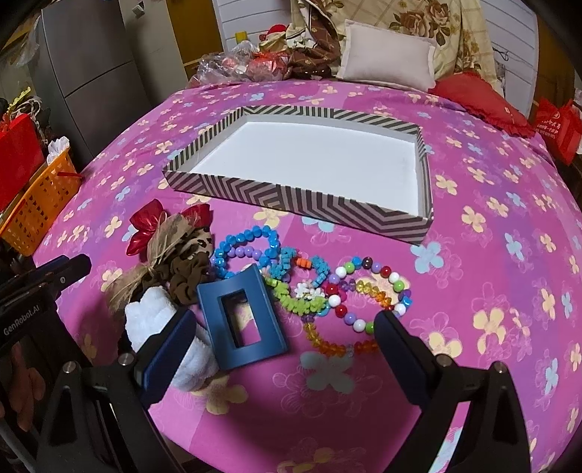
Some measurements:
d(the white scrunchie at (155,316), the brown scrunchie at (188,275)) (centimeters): 4.5
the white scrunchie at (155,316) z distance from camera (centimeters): 13.2
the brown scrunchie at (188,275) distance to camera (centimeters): 16.7
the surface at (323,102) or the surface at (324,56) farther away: surface at (324,56)
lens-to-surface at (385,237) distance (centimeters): 21.1
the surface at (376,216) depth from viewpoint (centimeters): 19.5
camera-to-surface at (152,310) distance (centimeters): 13.5
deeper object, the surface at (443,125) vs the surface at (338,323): surface at (443,125)
